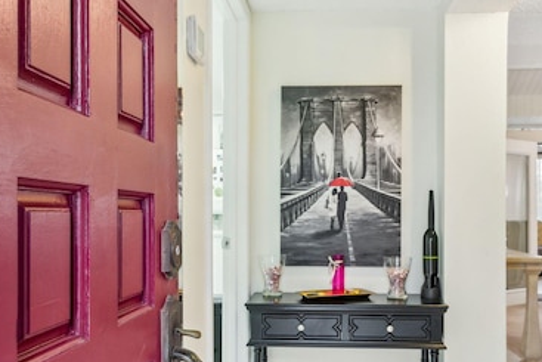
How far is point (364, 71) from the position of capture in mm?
3114

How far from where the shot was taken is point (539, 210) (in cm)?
1114

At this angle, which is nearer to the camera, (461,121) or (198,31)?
(198,31)

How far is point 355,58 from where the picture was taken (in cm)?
312

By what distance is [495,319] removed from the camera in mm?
2779

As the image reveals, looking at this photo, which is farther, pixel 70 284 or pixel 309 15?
pixel 309 15

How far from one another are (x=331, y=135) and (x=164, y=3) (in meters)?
2.13

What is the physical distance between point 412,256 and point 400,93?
919 millimetres

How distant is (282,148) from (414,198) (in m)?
0.80

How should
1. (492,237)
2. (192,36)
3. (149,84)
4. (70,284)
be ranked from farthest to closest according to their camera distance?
1. (492,237)
2. (192,36)
3. (149,84)
4. (70,284)

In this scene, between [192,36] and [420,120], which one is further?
[420,120]

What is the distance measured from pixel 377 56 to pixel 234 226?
4.10 feet

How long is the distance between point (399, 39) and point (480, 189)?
97cm

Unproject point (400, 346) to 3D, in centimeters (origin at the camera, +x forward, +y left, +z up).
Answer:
(266, -65, -83)

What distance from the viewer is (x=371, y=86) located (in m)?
3.08

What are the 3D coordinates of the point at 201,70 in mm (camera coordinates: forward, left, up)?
(2032, 248, 399)

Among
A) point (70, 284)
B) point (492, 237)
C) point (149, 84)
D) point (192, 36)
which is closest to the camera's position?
point (70, 284)

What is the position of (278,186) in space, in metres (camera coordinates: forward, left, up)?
(3.14, -0.05, -0.04)

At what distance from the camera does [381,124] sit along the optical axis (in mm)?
3066

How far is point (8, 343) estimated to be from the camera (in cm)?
57

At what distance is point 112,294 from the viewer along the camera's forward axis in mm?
800

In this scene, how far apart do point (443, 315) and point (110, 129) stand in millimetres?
2348

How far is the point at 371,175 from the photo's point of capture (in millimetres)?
3067
